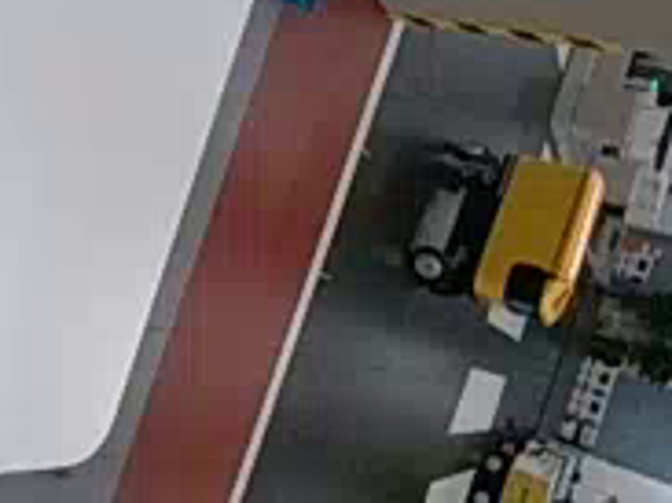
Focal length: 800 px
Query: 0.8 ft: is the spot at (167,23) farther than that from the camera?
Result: Yes
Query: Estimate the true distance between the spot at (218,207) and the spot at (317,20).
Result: approx 2.4 ft
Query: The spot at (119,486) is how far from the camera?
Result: It's 7.5 ft away.
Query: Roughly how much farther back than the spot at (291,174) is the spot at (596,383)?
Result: About 39.0 ft further away.
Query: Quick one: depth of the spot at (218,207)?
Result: Its depth is about 7.8 ft.
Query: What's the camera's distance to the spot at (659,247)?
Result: Approximately 45.2 ft.
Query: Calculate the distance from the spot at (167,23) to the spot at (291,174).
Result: Looks like 7.3 ft.
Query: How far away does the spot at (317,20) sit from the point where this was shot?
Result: Looks like 8.6 ft.
